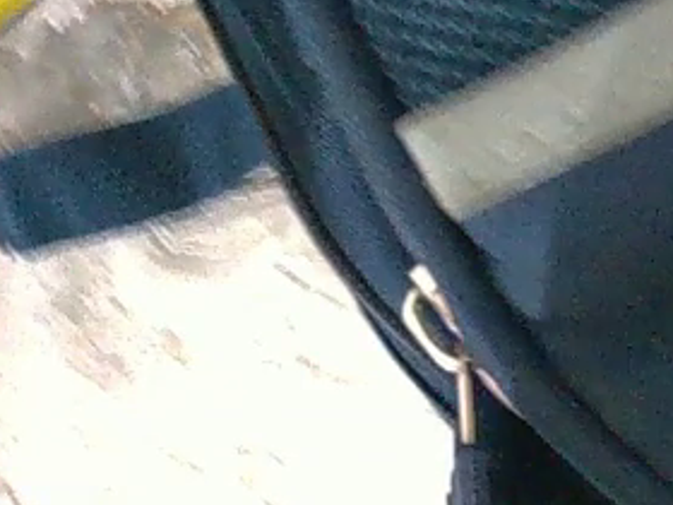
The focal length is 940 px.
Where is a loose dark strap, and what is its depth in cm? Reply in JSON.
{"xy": [116, 171], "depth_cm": 21.7}
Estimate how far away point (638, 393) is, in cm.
9.7
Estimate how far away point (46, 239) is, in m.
0.231
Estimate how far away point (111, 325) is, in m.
0.233
